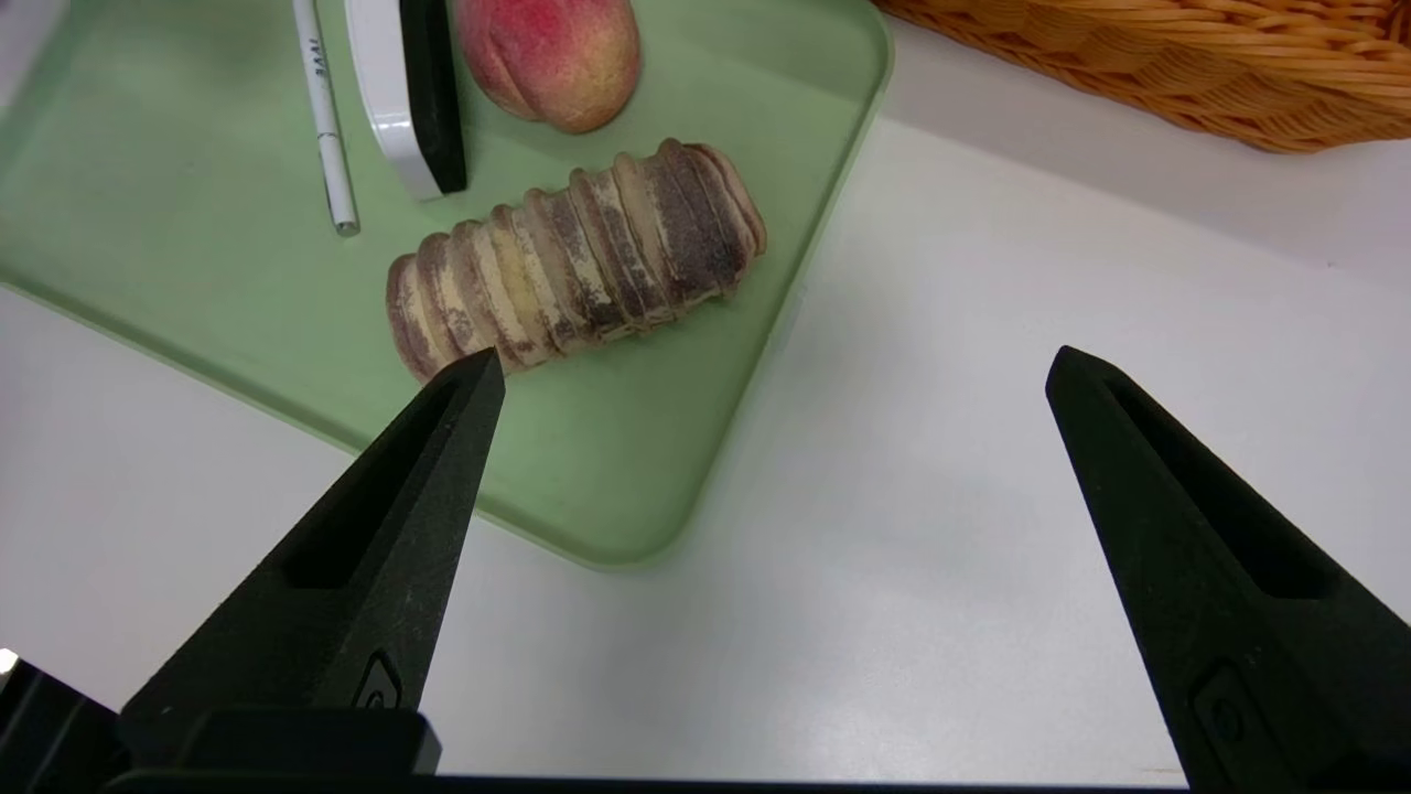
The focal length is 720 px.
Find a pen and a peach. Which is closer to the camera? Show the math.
Pen: pixel (335, 163), depth ≈ 32.4 cm
Peach: pixel (551, 47), depth ≈ 26.2 cm
Depths: 26.2 < 32.4
Closer: peach
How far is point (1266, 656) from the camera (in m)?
0.065
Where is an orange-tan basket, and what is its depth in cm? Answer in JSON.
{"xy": [1271, 73], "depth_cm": 21.7}
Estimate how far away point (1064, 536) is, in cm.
27.7
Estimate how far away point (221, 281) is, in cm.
32.6
